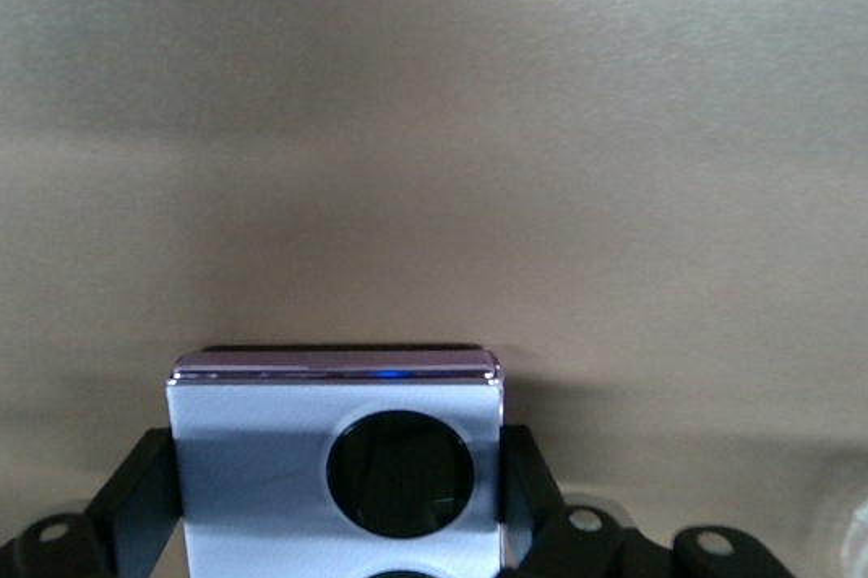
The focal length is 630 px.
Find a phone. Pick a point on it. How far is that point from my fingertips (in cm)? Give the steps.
Where the fingertips would meet: pixel (339, 447), depth ≈ 16.4 cm
Phone: pixel (338, 466), depth ≈ 13.2 cm
Ahead = object depth − fingertip depth = 13.2 − 16.4 = -3.2 cm
Right of the fingertips ≈ 0.2 cm
Down from the fingertips ≈ -0.7 cm
Straight-line distance = √(ahead² + right² + down²) = √((-3.2)² + 0.2² + (-0.7)²) = 3.3 cm
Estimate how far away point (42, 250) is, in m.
0.146
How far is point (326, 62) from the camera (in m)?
0.127
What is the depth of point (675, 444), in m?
0.149
